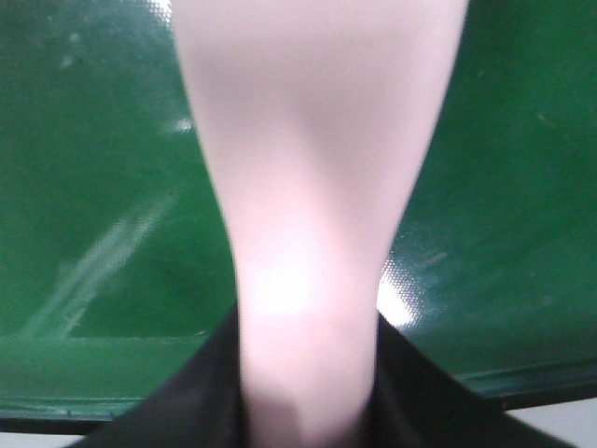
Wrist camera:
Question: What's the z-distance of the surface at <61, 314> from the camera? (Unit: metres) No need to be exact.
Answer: I'd estimate 0.17 m.

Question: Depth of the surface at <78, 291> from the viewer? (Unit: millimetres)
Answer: Estimated at 162 mm.

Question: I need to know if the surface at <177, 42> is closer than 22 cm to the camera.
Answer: yes

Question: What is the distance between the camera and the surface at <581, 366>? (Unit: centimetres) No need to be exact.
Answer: About 17 cm.

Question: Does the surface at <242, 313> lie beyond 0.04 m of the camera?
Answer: yes

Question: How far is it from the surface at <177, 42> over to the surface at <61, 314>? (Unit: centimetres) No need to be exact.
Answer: That's roughly 11 cm.

